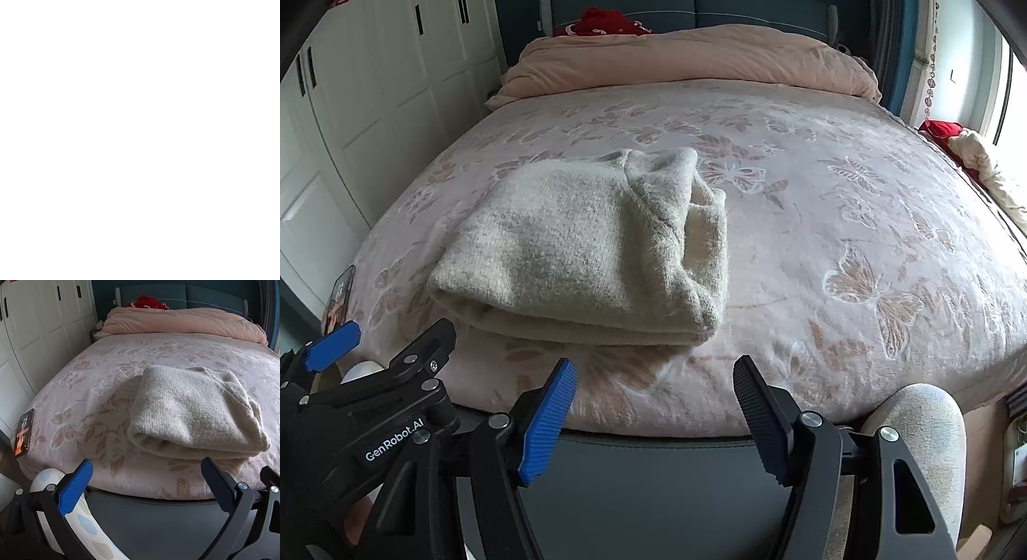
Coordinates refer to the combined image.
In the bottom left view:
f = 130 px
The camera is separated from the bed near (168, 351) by 21.3 inches.
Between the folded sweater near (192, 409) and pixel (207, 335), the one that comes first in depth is the folded sweater near (192, 409).
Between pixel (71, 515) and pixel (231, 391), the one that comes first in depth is pixel (71, 515).
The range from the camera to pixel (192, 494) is 7.3 inches.
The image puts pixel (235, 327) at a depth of 31.4 inches.
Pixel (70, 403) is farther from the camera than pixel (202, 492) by 6.4 inches.
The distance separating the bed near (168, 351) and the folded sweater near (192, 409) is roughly 18.1 inches.
